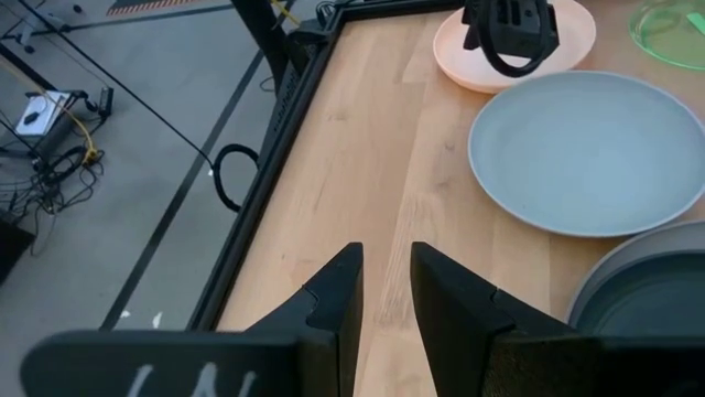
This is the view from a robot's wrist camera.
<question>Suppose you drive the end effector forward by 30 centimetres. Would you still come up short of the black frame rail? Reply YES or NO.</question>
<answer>NO</answer>
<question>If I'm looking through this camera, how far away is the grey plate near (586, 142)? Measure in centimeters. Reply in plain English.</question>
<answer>It's roughly 35.5 centimetres from the lens.</answer>
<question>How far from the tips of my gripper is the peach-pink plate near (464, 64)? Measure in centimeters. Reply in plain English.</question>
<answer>The fingertips are 42.4 centimetres from the peach-pink plate near (464, 64).</answer>
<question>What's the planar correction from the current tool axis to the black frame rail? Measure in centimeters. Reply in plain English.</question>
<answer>Shift 15.3 centimetres left and 15.8 centimetres down.</answer>
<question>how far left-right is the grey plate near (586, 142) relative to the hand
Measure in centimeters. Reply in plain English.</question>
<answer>22.1 centimetres right or so.</answer>
